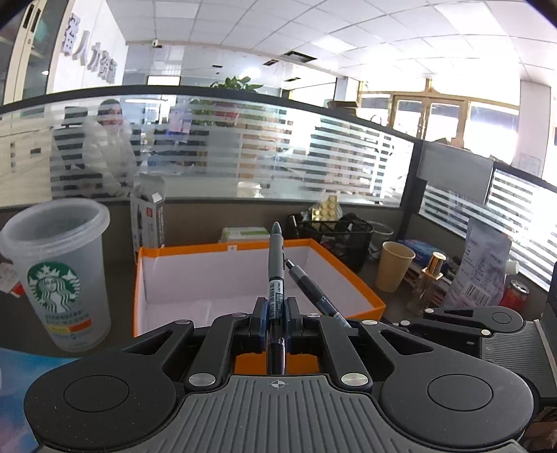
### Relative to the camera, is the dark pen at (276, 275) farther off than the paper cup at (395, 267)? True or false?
False

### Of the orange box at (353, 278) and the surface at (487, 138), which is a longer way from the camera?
surface at (487, 138)

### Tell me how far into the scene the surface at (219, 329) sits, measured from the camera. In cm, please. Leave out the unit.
8.7

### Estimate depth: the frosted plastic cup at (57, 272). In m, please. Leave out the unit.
0.201

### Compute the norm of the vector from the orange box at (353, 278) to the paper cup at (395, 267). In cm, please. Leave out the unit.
19.1

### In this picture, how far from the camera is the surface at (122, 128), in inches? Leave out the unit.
14.9

